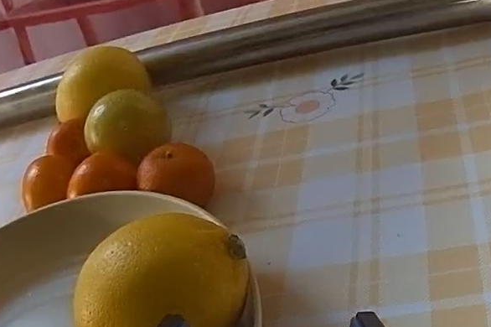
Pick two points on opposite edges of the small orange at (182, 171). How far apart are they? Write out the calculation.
Real size ≈ 3.6 cm
Endpoints: (142, 160), (215, 181)
Apparent size = √((215 − 142)² + (181 − 160)²) = 76 px
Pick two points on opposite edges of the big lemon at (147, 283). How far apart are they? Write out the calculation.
Real size ≈ 5.7 cm
Endpoints: (74, 287), (248, 279)
Apparent size = √((248 − 74)² + (287 − 279)²) = 174 px
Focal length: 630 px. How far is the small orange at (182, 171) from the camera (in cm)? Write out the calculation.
Depth = focal length × real size / apparent size = 630 × 3.6 / 76 = 29.8 cm
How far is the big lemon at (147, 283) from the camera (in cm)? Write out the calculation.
Depth = focal length × real size / apparent size = 630 × 5.7 / 174 = 20.6 cm
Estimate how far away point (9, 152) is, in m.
0.427
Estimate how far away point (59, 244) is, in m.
0.290
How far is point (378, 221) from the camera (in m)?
0.256
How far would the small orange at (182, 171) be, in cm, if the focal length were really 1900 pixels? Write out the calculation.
Depth = focal length × real size / apparent size = 1900 × 3.6 / 76 = 90.0 cm
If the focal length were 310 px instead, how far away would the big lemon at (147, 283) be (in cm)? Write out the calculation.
Depth = focal length × real size / apparent size = 310 × 5.7 / 174 = 10.2 cm
